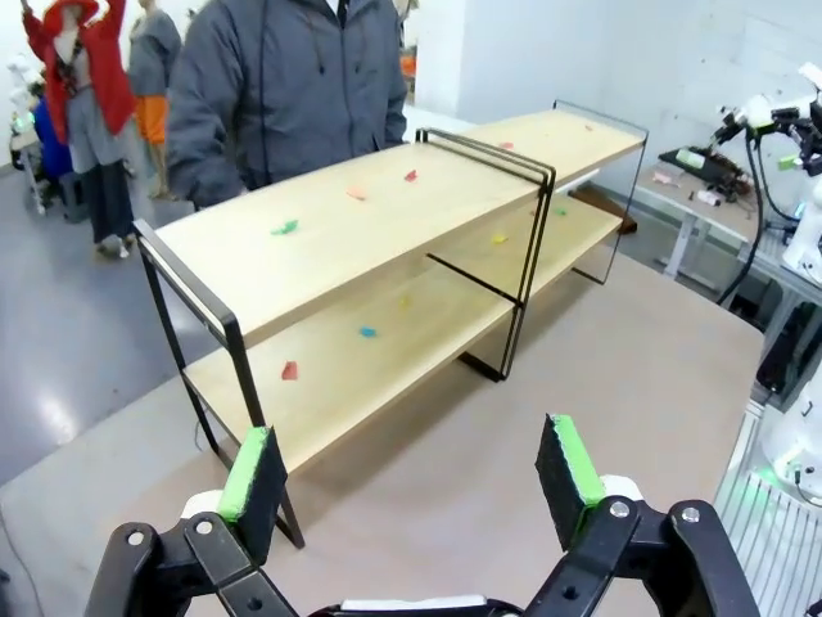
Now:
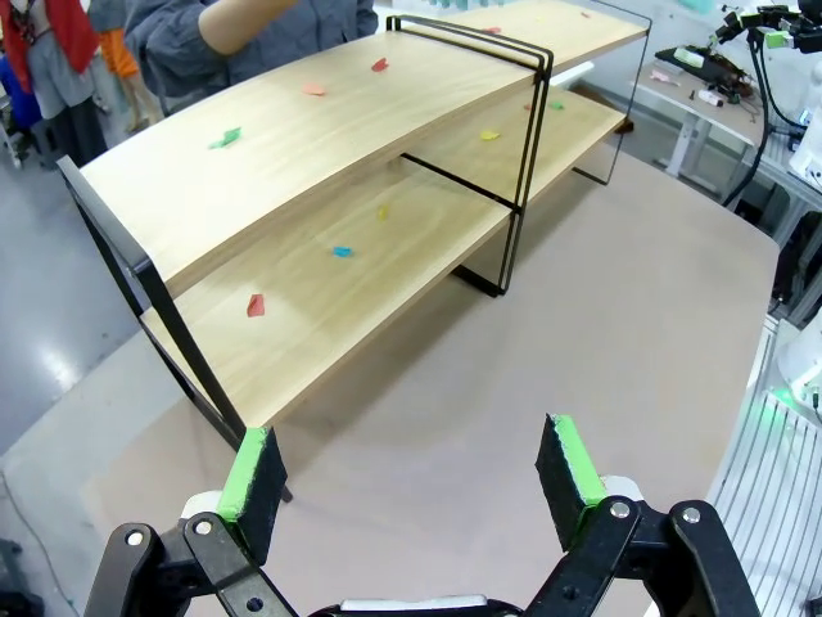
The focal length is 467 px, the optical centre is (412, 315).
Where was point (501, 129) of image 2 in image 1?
[509, 233]
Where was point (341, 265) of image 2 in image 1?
[365, 343]
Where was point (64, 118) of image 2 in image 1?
[95, 175]
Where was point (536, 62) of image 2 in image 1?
[541, 178]
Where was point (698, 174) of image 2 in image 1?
[697, 271]
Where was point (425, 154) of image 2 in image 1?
[443, 253]
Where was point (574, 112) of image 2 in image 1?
[575, 217]
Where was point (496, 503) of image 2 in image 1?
[490, 561]
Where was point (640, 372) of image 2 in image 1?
[626, 451]
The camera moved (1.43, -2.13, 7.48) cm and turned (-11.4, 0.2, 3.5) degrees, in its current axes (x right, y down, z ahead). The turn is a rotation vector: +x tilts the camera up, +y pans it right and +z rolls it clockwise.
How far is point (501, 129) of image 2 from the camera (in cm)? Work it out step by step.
Match in image 1: (509, 233)
Lens distortion: too large to triangulate
Estimated depth ≈ 67.9 cm
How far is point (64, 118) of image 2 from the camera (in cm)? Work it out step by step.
Match in image 1: (95, 175)
Lens distortion: too large to triangulate
Estimated depth ≈ 178.5 cm
